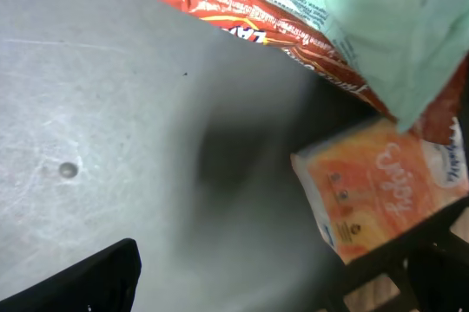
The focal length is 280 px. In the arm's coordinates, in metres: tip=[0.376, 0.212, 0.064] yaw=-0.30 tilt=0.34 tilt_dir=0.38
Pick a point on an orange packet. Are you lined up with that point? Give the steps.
Orange packet: at (384, 187)
Spot straight below the gripper: (245, 203)
Gap right in the picture ~ 0.056 m
Gap up in the picture ~ 0.013 m
Picture right, in the arm's axes = (cos(yaw), sin(yaw)) = (cos(-0.30), sin(-0.30)) = (0.955, -0.296)
Picture up, in the arm's axes = (-sin(yaw), cos(yaw)) = (0.296, 0.955)
Move = gap right * picture right + gap up * picture up = 0.056 * (0.955, -0.296) + 0.013 * (0.296, 0.955) = (0.057, -0.004) m
New position = tip + move = (0.376, 0.212) + (0.057, -0.004) = (0.433, 0.208) m
Length of the move = sqrt(0.057**2 + (-0.004)**2) = 0.057 m
Lined up (within 0.02 m)? 0.057 >= 0.02, so no
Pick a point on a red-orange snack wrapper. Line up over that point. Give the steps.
Red-orange snack wrapper: at (287, 39)
Spot straight below the gripper: (245, 203)
Gap right in the picture ~ 0.013 m
Gap up in the picture ~ 0.073 m
Picture right, in the arm's axes = (cos(yaw), sin(yaw)) = (cos(-0.30), sin(-0.30)) = (0.955, -0.296)
Picture up, in the arm's axes = (-sin(yaw), cos(yaw)) = (0.296, 0.955)
Move = gap right * picture right + gap up * picture up = 0.013 * (0.955, -0.296) + 0.073 * (0.296, 0.955) = (0.034, 0.066) m
New position = tip + move = (0.376, 0.212) + (0.034, 0.066) = (0.410, 0.278) m
Length of the move = sqrt(0.034**2 + 0.066**2) = 0.074 m
Lined up before moving (within 0.02 m)? 0.074 >= 0.02, so no
